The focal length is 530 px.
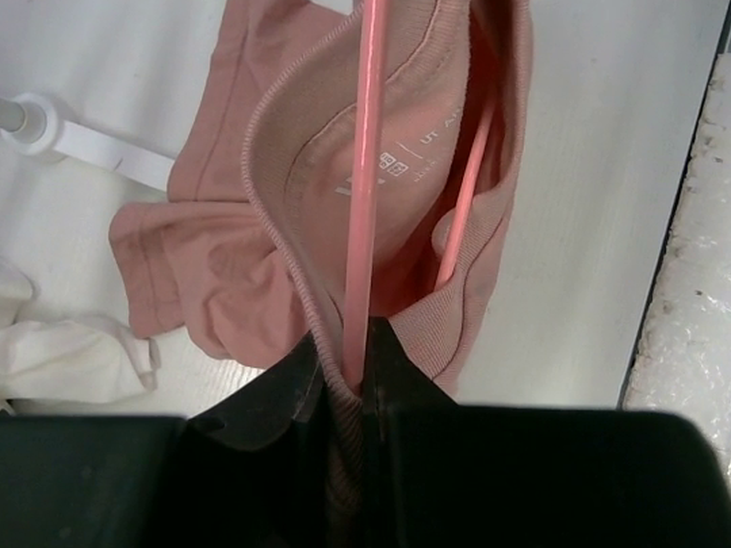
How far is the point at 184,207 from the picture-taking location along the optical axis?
43.5cm

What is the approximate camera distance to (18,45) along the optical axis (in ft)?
1.617

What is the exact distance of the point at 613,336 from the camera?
0.431 metres

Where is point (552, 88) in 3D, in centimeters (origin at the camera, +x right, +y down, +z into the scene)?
(15.8, -15.6, 44.1)

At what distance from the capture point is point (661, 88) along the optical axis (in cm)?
43.1

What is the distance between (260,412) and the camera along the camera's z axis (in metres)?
0.082

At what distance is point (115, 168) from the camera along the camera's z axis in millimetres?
460

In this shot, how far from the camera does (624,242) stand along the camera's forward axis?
1.417 ft

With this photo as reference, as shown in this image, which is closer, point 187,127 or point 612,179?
point 612,179

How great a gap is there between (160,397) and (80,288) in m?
0.123

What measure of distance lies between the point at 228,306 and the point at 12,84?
0.302 m

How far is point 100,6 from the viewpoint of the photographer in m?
0.484

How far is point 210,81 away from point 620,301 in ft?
1.307

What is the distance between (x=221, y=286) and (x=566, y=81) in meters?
0.338

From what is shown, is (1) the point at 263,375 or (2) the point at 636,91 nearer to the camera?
(1) the point at 263,375

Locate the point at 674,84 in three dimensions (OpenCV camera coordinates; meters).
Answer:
(0.257, -0.157, 0.430)

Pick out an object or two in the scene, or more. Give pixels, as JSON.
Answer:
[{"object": "hanger", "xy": [367, 137]}]

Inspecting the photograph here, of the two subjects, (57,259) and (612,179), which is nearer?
(612,179)
